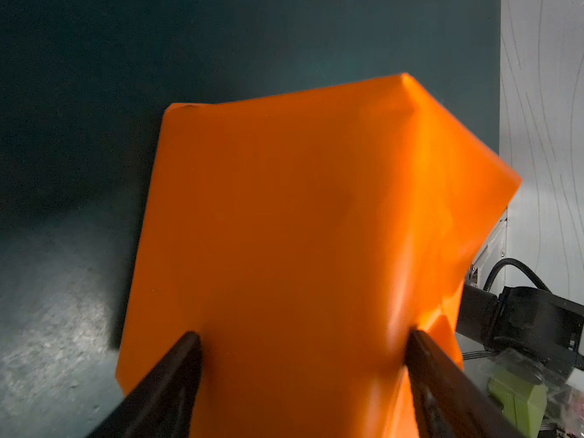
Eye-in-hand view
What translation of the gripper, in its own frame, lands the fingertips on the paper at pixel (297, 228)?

left: 0.2 cm / up: 3.9 cm / forward: 1.0 cm

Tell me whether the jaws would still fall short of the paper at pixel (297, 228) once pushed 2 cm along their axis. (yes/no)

no

